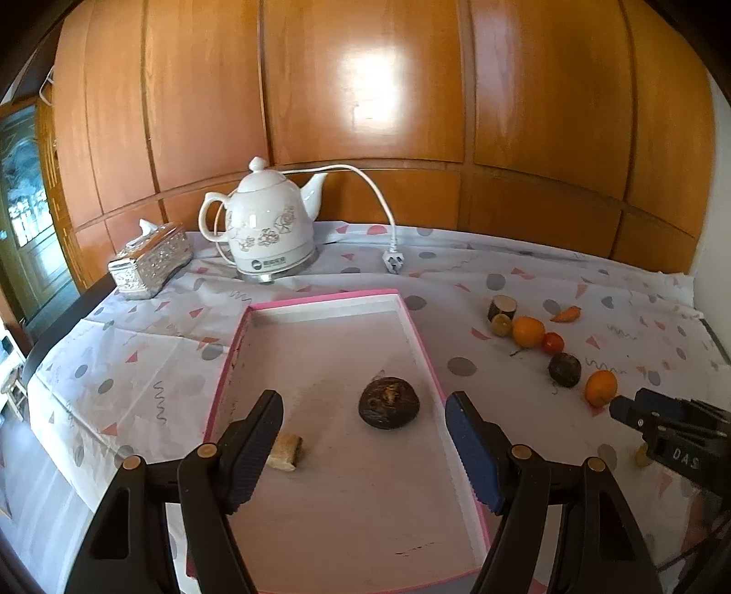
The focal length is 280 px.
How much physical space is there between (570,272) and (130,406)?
0.723 metres

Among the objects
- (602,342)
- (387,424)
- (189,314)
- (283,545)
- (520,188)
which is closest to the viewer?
(283,545)

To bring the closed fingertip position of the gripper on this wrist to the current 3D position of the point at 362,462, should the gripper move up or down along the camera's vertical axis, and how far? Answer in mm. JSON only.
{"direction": "down", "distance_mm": 75}

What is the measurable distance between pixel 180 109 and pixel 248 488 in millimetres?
753

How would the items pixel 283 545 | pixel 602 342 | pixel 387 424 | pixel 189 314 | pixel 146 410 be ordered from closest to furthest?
pixel 283 545
pixel 387 424
pixel 146 410
pixel 602 342
pixel 189 314

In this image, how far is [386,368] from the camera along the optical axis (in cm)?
27.2

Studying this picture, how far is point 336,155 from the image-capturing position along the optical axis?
18.39 inches

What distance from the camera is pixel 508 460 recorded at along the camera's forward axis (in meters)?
0.069

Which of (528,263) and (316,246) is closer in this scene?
(528,263)

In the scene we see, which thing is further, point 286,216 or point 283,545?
point 286,216

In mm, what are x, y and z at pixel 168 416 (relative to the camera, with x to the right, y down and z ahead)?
(-201, 102, 226)

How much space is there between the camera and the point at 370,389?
8.75 inches

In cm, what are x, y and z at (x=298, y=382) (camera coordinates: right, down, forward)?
(-6.3, 6.2, 26.1)

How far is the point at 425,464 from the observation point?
0.619 ft

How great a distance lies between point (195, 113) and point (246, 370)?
1.960 feet

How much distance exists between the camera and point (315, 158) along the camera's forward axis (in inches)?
18.76

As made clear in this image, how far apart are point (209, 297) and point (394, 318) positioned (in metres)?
0.296

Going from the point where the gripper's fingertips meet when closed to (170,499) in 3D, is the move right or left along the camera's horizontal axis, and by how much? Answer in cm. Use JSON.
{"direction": "left", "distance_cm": 6.0}

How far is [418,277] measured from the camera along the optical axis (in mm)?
397

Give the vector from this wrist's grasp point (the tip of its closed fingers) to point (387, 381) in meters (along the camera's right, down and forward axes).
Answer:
(0.020, 0.017, 0.094)

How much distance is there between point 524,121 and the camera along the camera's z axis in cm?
35.1

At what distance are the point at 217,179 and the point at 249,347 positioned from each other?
471mm

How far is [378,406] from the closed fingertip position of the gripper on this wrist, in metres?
0.088

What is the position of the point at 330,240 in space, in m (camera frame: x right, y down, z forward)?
(-0.063, -0.150, 0.526)

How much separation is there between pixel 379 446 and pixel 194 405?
189 mm

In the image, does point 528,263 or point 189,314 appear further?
point 528,263

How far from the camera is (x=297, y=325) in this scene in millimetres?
332
